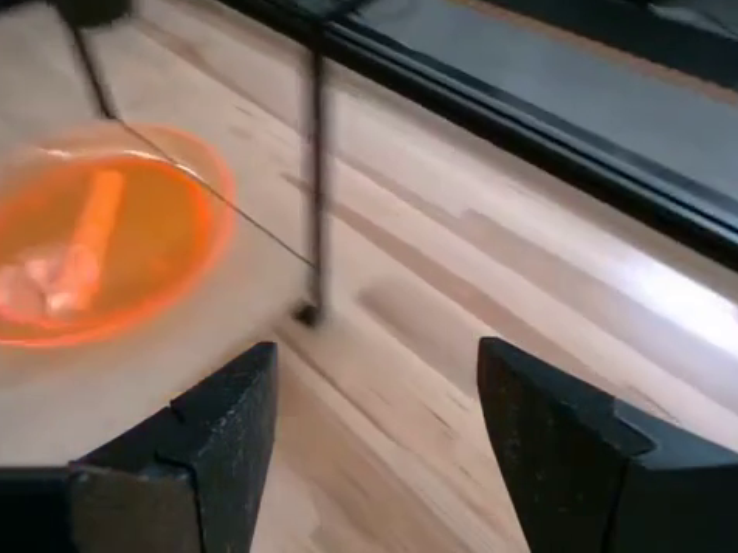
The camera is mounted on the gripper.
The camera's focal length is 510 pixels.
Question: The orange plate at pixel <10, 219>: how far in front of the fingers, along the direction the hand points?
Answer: roughly 17.5 centimeters

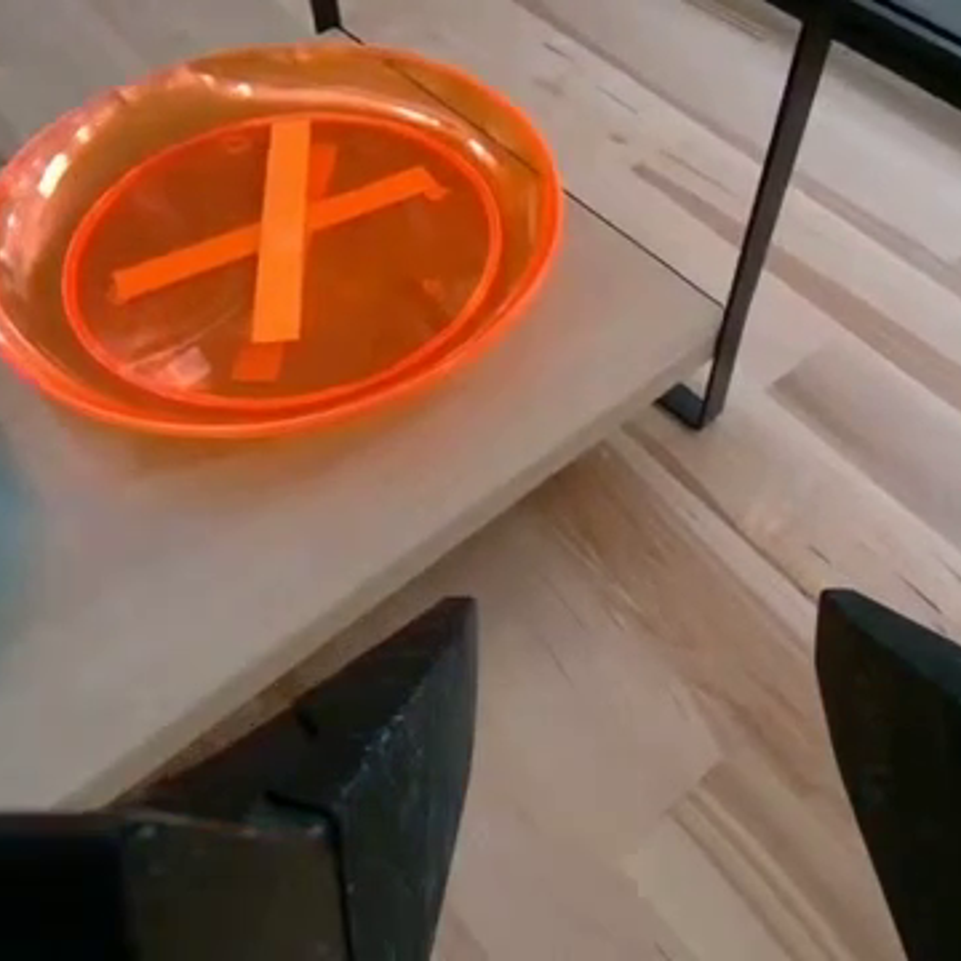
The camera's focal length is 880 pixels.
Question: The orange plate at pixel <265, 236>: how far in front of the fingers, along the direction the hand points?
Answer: roughly 16.2 centimeters

